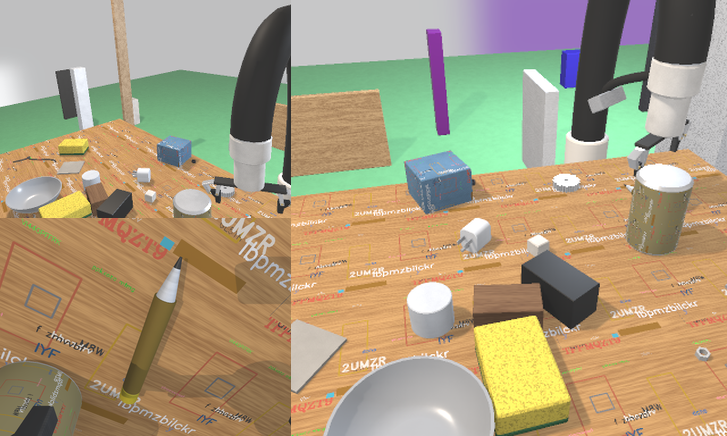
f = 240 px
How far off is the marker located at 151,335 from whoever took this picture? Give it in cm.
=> 15.4 cm.
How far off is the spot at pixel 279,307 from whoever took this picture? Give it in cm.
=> 16.0 cm.
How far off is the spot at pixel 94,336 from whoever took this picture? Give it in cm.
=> 17.1 cm.
